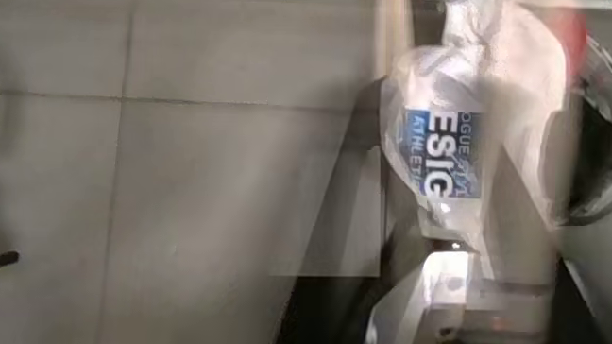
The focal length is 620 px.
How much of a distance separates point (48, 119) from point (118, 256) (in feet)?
1.119

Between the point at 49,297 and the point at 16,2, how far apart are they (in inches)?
25.93

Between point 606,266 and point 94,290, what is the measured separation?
3.654 ft

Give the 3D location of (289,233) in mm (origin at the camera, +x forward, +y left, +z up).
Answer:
(1376, 35, -132)

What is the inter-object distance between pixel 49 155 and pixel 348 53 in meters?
0.699

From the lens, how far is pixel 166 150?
1.396 meters

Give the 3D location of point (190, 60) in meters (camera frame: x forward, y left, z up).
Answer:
(1.390, 0.257, 0.252)

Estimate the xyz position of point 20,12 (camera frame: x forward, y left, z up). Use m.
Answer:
(1.416, 0.640, 0.360)

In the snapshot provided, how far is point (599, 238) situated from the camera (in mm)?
1305

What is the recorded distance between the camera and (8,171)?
1.422 meters

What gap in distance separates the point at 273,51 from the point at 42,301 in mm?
741

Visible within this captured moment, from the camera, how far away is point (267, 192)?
1.382m

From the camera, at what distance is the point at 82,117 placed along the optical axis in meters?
1.409

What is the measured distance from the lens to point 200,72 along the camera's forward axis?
1.388 metres

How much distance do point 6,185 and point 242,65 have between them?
58.1 centimetres

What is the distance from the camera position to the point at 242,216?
138.7cm

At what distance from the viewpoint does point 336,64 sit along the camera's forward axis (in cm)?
136.7

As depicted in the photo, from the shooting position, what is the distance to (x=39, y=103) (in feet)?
4.645
